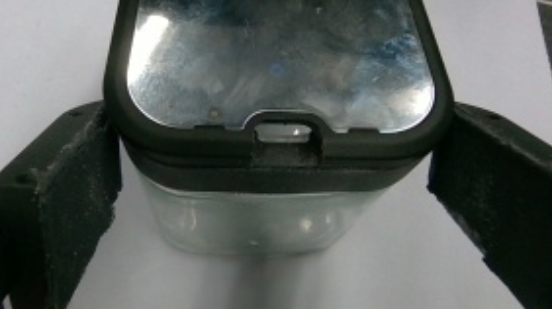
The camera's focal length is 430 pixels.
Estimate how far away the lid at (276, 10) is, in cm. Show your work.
Actual span ~ 6.0 cm
Edges: (123, 9), (424, 11)
Span in pixels = sqrt((424 - 123)**2 + (11 - 9)**2) = 301 px
Depth = focal length * actual span / span in pixels = 430 * 6.0 / 301 = 8.6 cm
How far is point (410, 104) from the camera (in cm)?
7.6
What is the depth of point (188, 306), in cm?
14.3
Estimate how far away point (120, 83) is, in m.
0.073
